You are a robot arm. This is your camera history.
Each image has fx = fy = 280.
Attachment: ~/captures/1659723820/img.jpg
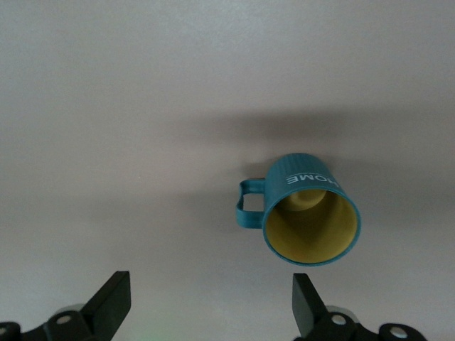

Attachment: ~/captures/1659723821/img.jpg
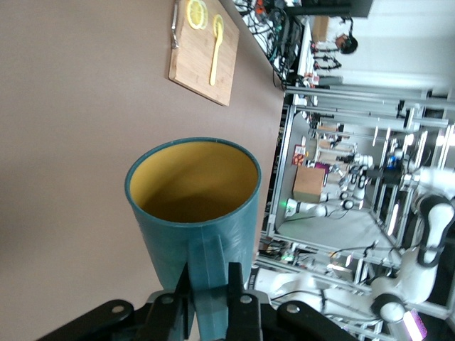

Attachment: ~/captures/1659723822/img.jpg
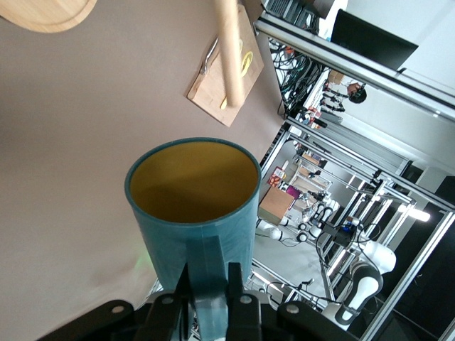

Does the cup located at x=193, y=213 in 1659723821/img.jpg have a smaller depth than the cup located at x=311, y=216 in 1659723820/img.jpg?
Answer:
Yes.
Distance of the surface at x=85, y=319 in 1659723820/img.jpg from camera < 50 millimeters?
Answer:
No.
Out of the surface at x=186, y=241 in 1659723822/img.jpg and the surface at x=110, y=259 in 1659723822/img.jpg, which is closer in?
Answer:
The surface at x=186, y=241 in 1659723822/img.jpg.
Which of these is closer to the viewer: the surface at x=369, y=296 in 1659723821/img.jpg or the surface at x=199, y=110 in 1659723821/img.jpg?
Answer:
The surface at x=199, y=110 in 1659723821/img.jpg.
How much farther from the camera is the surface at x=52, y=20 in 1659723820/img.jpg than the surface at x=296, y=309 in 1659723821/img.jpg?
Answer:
168 millimeters.
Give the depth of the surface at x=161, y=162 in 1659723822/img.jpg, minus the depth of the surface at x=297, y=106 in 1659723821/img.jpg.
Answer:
-2159 millimeters.
